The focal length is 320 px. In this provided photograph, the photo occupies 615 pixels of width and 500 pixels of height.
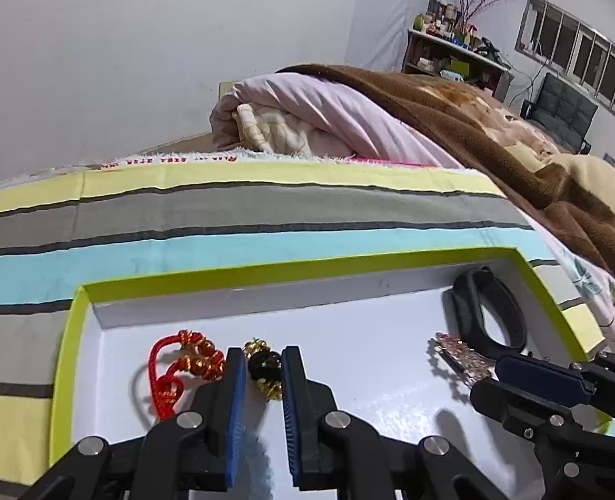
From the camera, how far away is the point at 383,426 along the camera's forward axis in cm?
13.1

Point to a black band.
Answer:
[464,304]

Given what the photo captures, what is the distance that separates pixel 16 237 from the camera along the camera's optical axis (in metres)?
0.163

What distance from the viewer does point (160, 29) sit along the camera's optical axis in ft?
2.699

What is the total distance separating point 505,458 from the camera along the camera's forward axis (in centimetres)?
12.4

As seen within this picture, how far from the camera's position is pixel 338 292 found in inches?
6.81

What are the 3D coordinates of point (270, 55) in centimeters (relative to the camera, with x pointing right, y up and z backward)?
(-13.2, 85.2, -122.7)

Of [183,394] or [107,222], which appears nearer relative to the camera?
[183,394]

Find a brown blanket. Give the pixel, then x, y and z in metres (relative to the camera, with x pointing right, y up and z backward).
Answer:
[529, 164], at (0.485, 0.189, -0.560)

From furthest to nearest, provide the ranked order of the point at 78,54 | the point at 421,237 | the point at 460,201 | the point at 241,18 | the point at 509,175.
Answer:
the point at 241,18 → the point at 78,54 → the point at 509,175 → the point at 460,201 → the point at 421,237

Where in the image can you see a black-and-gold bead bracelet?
(263, 372)

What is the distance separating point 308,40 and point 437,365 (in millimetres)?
1570

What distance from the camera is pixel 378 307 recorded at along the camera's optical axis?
0.181 metres

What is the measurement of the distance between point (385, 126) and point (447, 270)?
12.97 inches

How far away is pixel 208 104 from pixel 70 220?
1152mm

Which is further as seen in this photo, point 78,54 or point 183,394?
point 78,54

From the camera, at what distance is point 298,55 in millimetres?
1335

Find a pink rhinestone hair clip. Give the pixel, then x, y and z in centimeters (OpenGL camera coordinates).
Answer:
(458,359), at (8.7, -5.9, -16.1)

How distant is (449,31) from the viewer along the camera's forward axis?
1822 mm

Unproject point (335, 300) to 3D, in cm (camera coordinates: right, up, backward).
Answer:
(1.6, -2.7, -17.5)

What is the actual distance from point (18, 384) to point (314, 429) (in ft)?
0.474
